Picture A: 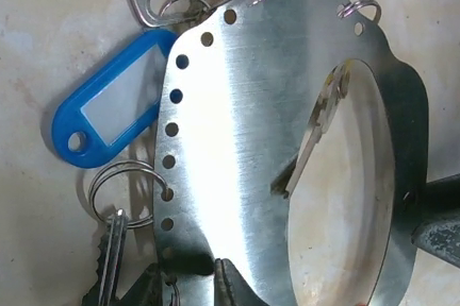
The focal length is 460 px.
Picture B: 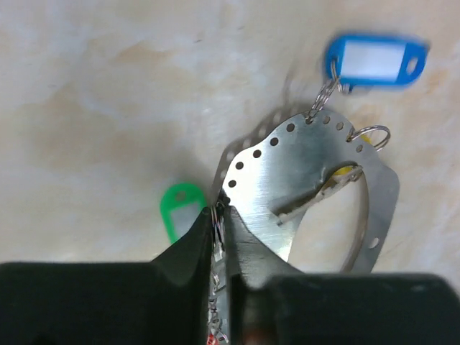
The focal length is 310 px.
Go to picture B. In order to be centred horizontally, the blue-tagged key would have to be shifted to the left.
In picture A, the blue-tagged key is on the left.
